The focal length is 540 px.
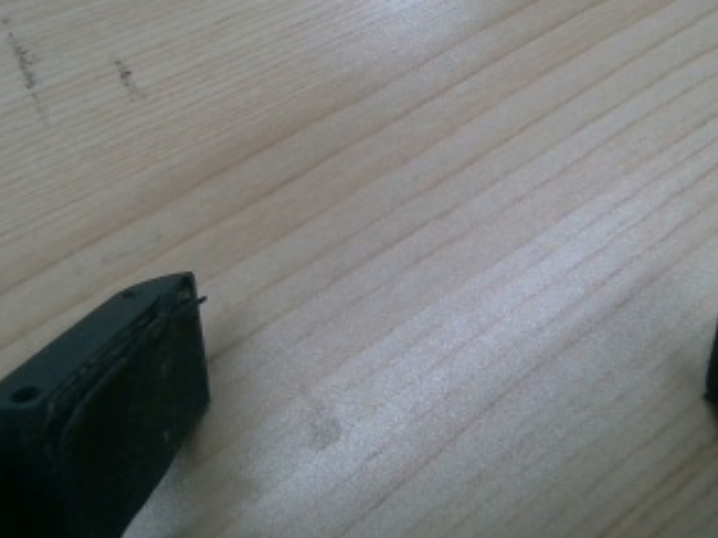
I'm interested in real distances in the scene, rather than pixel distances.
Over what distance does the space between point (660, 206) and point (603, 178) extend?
13mm

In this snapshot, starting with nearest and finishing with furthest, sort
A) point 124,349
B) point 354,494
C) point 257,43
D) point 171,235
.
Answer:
point 124,349 → point 354,494 → point 171,235 → point 257,43

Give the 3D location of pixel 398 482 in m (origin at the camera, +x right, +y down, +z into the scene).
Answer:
(0.007, 0.036, 0.090)

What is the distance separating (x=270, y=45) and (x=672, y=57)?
0.332 ft

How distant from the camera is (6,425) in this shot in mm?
56

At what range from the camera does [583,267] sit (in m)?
0.104

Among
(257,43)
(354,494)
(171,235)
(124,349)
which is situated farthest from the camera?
(257,43)

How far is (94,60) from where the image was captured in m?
0.141

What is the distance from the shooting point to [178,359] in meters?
0.080

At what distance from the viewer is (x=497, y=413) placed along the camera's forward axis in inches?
3.69

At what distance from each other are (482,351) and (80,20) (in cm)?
13.6

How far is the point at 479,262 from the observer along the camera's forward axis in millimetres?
107

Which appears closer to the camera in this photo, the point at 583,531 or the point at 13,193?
the point at 583,531

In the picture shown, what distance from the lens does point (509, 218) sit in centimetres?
11.1

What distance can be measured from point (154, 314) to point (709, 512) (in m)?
0.092

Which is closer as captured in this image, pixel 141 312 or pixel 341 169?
pixel 141 312

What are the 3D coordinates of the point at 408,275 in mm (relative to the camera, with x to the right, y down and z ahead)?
(10, 1, 107)

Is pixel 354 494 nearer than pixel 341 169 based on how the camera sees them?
Yes

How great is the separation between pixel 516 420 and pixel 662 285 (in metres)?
0.041

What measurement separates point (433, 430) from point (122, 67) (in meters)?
0.117

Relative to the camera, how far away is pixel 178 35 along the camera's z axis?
0.468ft

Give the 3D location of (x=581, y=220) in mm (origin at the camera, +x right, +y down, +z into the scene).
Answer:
(47, -10, 109)

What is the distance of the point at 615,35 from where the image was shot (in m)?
0.131
